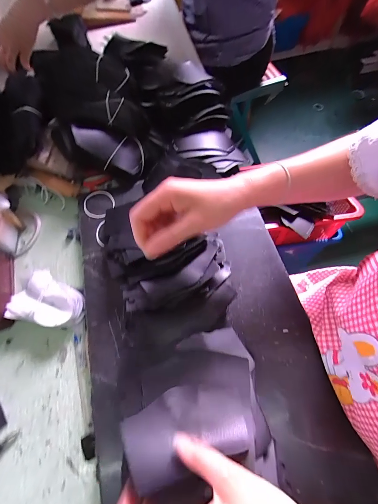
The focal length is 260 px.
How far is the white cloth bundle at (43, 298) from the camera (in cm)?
38.5
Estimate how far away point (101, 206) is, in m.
0.452
